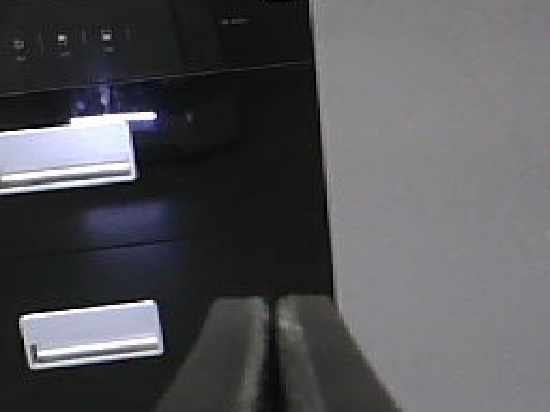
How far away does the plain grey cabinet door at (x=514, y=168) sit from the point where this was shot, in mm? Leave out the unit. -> 1235
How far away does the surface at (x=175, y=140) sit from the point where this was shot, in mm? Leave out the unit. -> 1203
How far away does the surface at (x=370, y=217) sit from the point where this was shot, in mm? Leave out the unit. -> 1257
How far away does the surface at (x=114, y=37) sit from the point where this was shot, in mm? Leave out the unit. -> 1144
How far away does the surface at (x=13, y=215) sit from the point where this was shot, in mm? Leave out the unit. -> 1234
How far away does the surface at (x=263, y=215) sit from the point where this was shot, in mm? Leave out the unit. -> 1253
